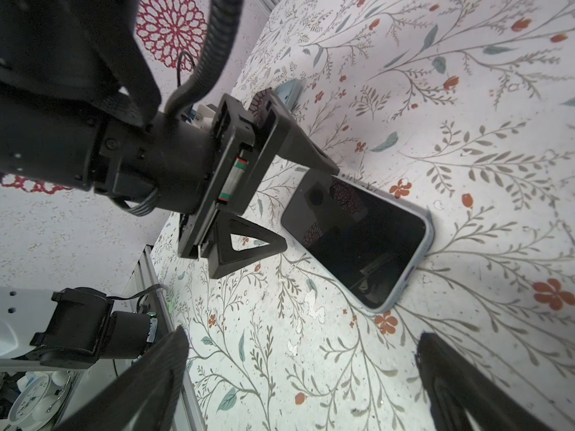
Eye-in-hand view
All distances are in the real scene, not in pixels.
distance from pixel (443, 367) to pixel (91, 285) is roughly 0.794 metres
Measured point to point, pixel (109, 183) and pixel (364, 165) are 0.196 metres apart.
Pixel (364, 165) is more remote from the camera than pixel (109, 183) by 0.086 metres.
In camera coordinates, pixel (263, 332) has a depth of 0.246 metres.
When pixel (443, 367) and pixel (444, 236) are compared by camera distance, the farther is pixel (444, 236).
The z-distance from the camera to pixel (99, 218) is 0.617 metres.
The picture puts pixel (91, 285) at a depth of 0.645 metres.
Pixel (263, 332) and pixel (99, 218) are 0.578 metres apart.
